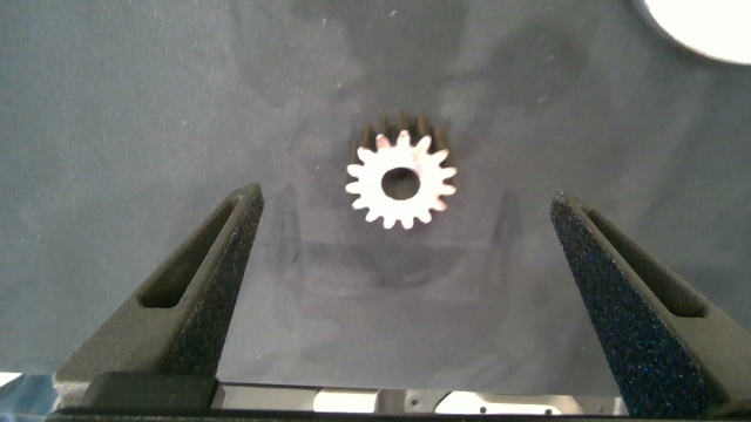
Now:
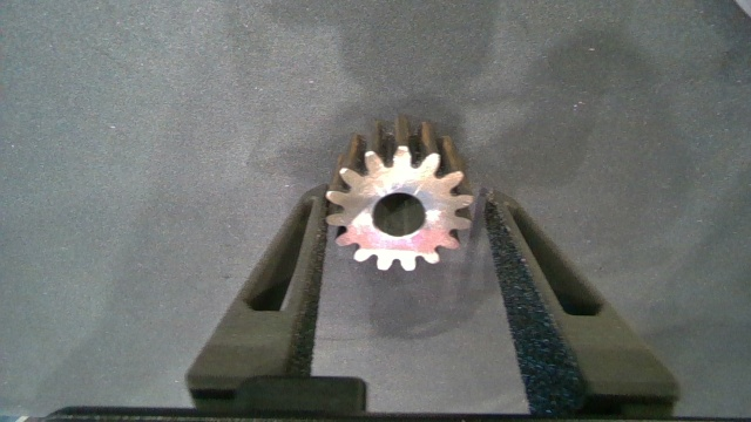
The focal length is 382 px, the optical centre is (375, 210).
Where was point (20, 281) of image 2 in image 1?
[97, 252]
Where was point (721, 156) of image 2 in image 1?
[653, 137]
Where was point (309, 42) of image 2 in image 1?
[338, 56]
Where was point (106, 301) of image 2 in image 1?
hidden
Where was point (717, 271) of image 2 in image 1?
[662, 231]
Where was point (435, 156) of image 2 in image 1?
[428, 138]
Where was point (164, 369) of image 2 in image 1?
hidden
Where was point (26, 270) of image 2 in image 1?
[103, 242]
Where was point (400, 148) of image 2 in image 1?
[402, 132]
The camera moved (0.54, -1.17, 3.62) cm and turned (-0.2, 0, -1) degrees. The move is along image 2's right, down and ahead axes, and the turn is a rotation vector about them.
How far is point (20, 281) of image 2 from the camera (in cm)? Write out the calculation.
Same point in image 1: (97, 252)
Lens distortion: small
Without the rotation = (97, 252) rotated by (0.2, 0, 1) degrees = (96, 246)
Disparity in x = 96 − 20 = 76 px
Pixels from centre = 96 − 375 = -279 px
Depth = (focal length × move right − pixels from centre × move ahead) / disparity = (382 × 0.54 − (-279) × 3.62) / 76 = (206.28 − (-1009.98)) / 76 = 1216.26 / 76 = 16.0 cm
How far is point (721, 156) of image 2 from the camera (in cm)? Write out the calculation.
Same point in image 1: (653, 137)
Lens distortion: small
Without the rotation = (653, 137) rotated by (0.2, 0, 1) degrees = (654, 140)
Disparity in x = 654 − 721 = -67 px
Pixels from centre = 654 − 375 = 279 px
Depth = (focal length × move right − pixels from centre × move ahead) / disparity = (382 × 0.54 − 279 × 3.62) / (-67) = (206.28 − 1009.98) / (-67) = -803.7 / (-67) = 12.0 cm
